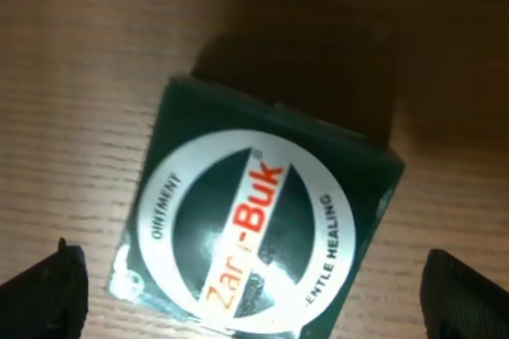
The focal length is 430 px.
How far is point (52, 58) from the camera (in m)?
0.132
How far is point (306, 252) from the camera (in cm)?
10.0
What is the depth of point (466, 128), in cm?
12.3
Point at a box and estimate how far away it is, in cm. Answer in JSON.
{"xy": [267, 185], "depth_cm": 10.0}
